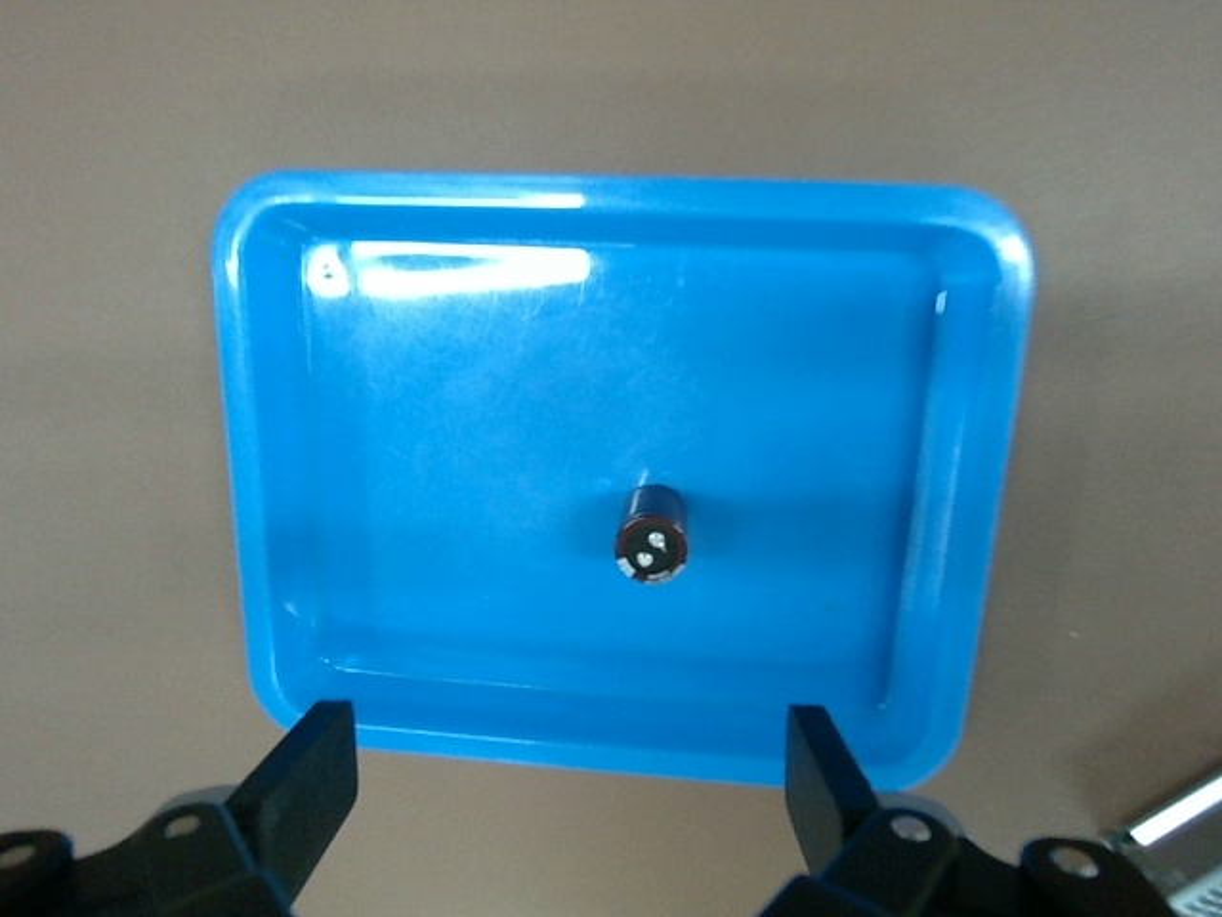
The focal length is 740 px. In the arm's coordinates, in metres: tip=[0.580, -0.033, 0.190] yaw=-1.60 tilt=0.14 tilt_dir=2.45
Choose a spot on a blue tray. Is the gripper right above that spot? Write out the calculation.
Blue tray: at (464, 358)
Where the gripper would land: (621, 548)
Error right in the image ≈ -0.074 m
Error up in the image ≈ 0.078 m
Image right, in the arm's axes = (cos(yaw), sin(yaw)) = (cos(-1.60), sin(-1.60)) = (-0.029, -1.000)
Image up, in the arm's axes = (-sin(yaw), cos(yaw)) = (1.000, -0.029)
Move = error right × image right + error up × image up = -0.074 × (-0.029, -1.000) + 0.078 × (1.000, -0.029) = (0.080, 0.072) m
Target = tip + move = (0.580, -0.033) + (0.080, 0.072) = (0.660, 0.039) m
Length of the move = √(0.080² + 0.072²) = 0.108 m
Lined up (within 0.02 m)? 0.108 ≥ 0.02, so no
